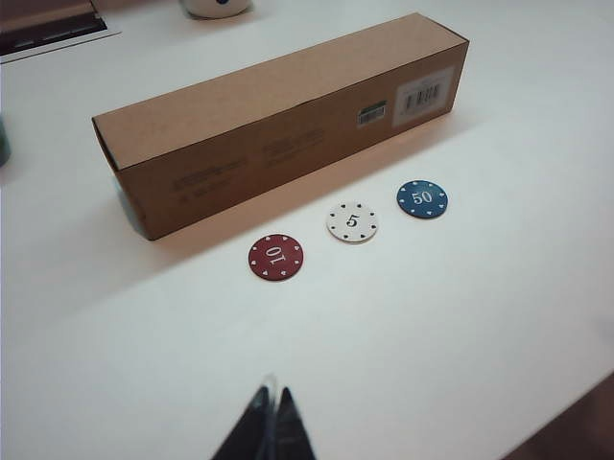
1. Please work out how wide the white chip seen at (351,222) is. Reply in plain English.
About 37 mm, judging by the image.
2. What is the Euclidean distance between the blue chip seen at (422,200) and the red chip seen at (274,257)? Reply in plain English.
It's about 122 mm.
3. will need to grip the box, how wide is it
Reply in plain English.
roughly 90 mm
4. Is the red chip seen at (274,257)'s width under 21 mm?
no
